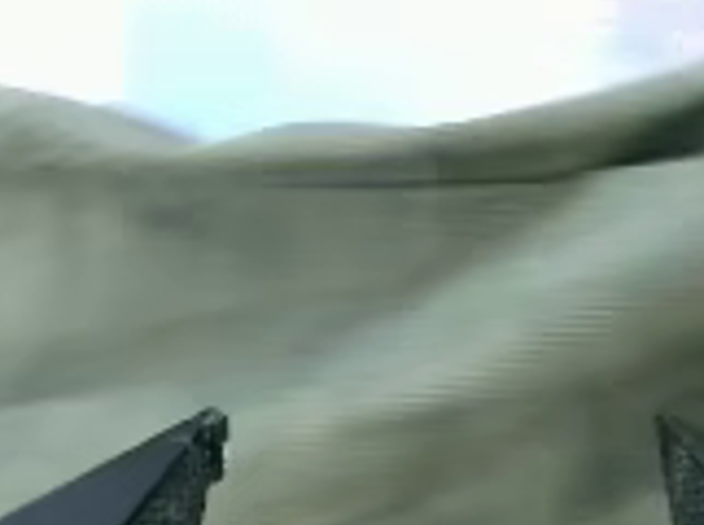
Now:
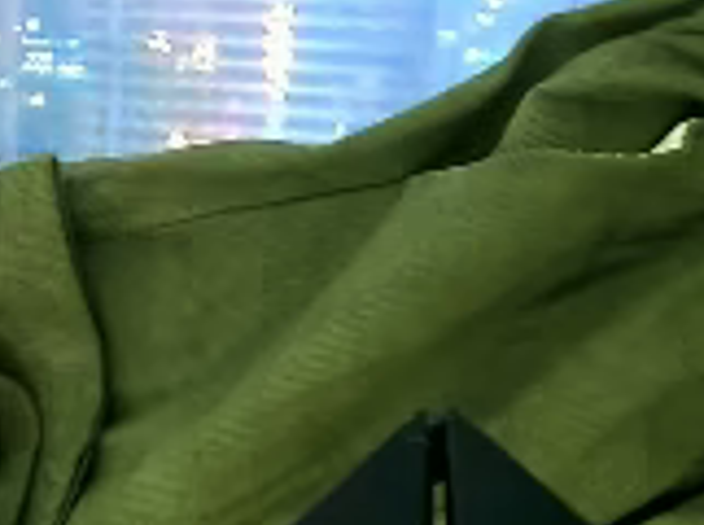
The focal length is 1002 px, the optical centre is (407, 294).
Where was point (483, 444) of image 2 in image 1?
on the gripper
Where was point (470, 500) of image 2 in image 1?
on the gripper
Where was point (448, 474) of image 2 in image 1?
on the gripper
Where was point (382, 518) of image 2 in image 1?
on the gripper
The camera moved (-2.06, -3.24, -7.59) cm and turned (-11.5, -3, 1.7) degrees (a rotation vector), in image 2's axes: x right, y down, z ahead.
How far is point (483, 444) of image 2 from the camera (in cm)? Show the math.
Match in image 1: it moves with the camera, so can't triangulate
Estimated depth ≈ 17.5 cm
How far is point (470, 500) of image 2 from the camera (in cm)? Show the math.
Match in image 1: it moves with the camera, so can't triangulate
Estimated depth ≈ 15.3 cm
